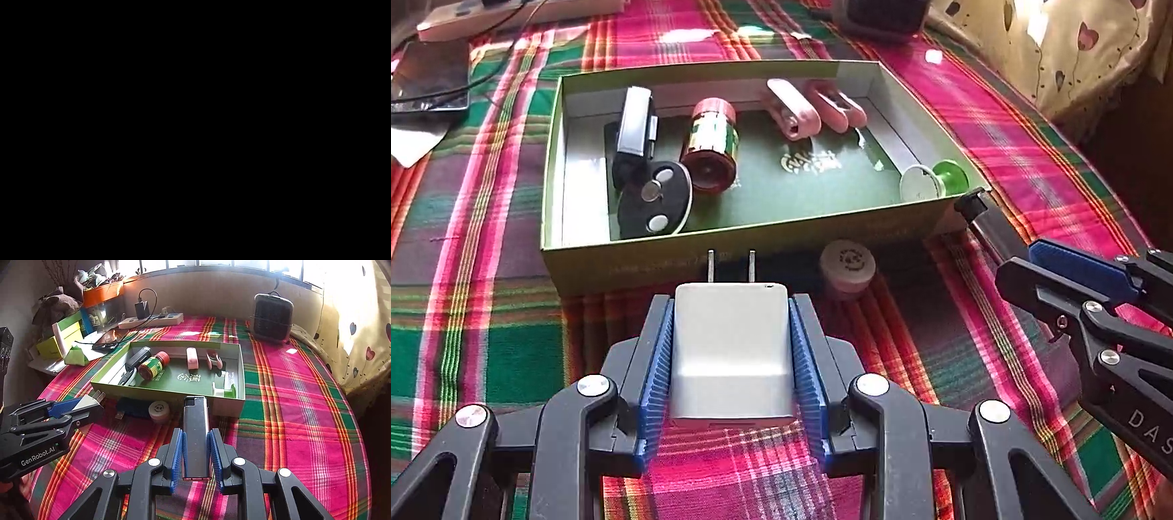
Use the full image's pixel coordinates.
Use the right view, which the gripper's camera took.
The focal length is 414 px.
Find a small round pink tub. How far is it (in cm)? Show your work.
Position in the image: (848, 267)
Opposite edges: (821, 253), (870, 282)
Size in pixels = sqrt((870 - 821)^2 + (282 - 253)^2) = 57 px
Actual size ≈ 2.7 cm
Depth = focal length * actual size / size in pixels = 414 * 2.7 / 57 = 19.6 cm
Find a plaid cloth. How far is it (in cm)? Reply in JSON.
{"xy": [394, 348], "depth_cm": 14.3}
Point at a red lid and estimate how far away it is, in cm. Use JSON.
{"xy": [715, 109], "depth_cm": 23.8}
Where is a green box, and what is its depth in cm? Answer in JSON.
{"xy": [662, 260], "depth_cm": 17.3}
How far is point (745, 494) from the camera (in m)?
0.126
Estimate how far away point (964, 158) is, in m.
0.228
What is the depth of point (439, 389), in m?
0.136
